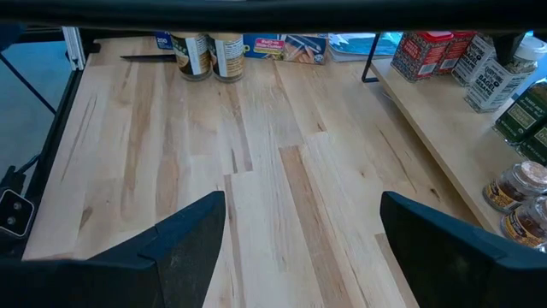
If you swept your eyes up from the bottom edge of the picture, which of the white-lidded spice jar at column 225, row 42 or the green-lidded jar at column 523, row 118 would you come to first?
the green-lidded jar
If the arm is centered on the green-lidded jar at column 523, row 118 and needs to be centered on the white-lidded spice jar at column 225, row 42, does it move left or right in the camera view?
left
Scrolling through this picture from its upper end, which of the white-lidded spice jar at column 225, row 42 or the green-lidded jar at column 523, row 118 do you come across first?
the white-lidded spice jar
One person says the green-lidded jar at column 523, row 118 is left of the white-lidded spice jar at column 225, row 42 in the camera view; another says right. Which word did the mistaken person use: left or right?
left
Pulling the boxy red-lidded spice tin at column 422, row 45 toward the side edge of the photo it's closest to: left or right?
right
